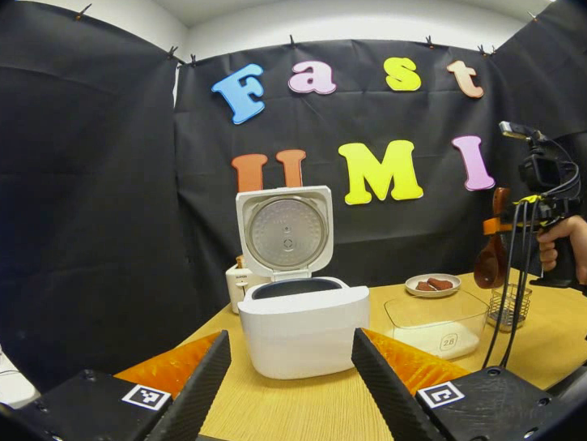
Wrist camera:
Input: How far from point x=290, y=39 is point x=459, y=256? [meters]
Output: 1.466
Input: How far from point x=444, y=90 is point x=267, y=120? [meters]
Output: 0.882
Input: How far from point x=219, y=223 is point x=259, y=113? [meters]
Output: 0.574
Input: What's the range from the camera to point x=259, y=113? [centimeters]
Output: 105.5
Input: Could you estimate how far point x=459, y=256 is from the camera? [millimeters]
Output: 954
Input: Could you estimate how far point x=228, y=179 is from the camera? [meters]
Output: 1.055
